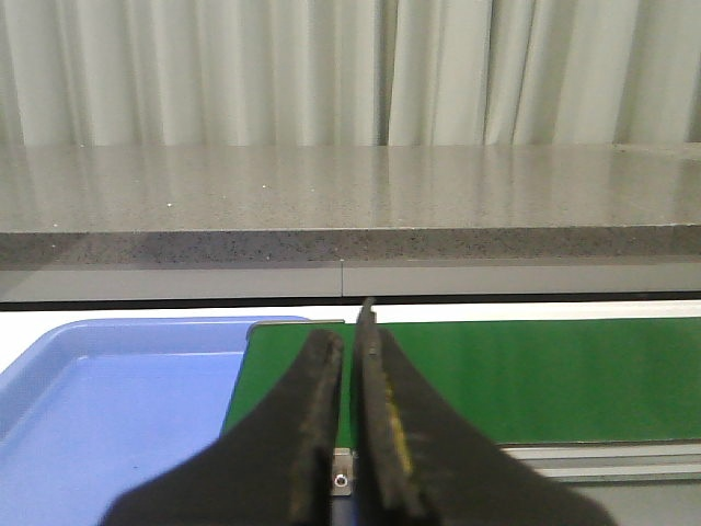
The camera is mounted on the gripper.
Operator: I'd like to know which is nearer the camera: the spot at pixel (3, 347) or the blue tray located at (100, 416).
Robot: the blue tray located at (100, 416)
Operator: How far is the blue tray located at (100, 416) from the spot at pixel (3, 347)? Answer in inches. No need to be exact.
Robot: 7 in
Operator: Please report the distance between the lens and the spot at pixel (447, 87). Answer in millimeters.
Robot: 1112 mm
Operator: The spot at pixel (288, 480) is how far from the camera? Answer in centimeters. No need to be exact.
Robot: 6 cm
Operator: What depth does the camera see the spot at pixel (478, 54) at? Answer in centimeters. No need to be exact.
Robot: 109 cm
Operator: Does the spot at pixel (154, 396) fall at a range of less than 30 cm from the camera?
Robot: no
